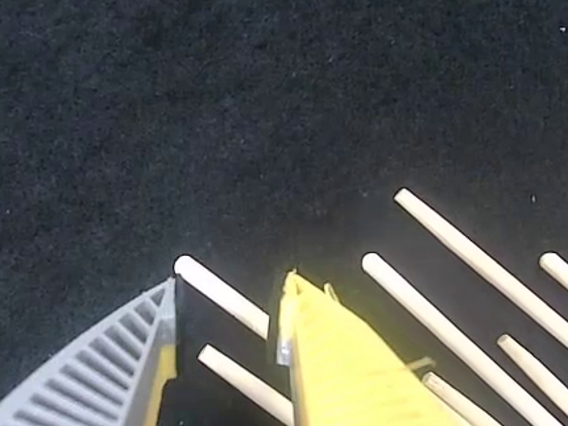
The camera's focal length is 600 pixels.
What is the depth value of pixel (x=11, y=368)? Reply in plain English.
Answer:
Roughly 14.8 cm.
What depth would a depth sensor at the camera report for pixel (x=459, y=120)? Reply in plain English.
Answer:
Somewhere near 18.9 cm.
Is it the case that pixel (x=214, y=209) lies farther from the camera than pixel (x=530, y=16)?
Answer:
no
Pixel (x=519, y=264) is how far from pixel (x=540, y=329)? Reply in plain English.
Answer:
roughly 1.9 cm
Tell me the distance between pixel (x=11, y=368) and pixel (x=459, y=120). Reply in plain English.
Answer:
Close to 14.6 cm.
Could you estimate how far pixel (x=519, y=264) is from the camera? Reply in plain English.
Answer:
I'd say 18.3 cm.
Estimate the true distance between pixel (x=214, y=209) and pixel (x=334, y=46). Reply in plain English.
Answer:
Roughly 6.3 cm in a straight line.
